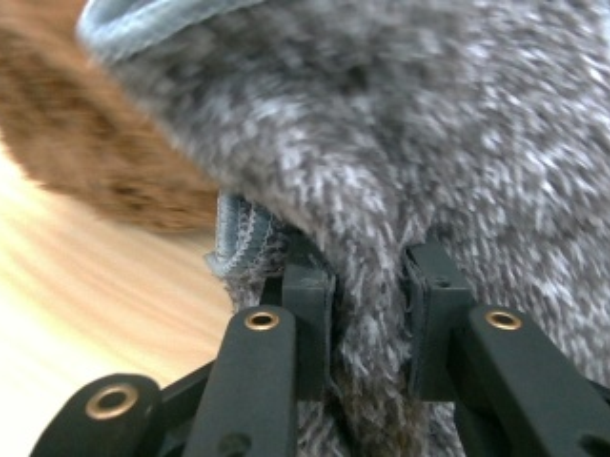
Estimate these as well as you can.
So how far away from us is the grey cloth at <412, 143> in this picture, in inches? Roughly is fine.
3in
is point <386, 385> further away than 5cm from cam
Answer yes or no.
yes
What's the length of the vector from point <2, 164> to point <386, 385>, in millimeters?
253mm
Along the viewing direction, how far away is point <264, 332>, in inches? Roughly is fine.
3in
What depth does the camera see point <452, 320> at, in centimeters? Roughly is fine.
8cm
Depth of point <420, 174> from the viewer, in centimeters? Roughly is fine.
9cm
